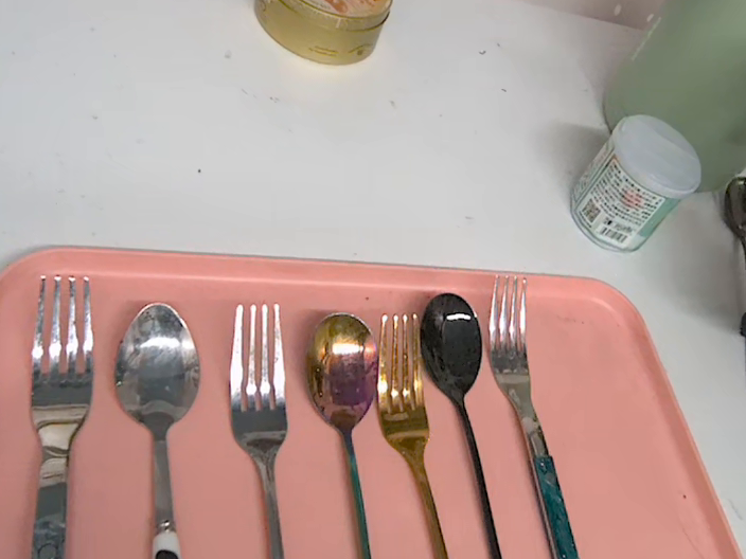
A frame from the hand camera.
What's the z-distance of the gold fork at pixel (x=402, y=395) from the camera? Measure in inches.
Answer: About 15.1 inches.
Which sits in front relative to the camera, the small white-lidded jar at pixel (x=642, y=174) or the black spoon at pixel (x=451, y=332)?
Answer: The black spoon.
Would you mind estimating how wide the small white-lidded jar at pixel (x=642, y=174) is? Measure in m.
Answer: About 0.061 metres.
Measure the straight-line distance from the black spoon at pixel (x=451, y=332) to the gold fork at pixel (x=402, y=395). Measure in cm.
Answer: About 4.3 centimetres.
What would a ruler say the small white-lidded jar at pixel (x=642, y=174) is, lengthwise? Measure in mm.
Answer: About 93 millimetres.
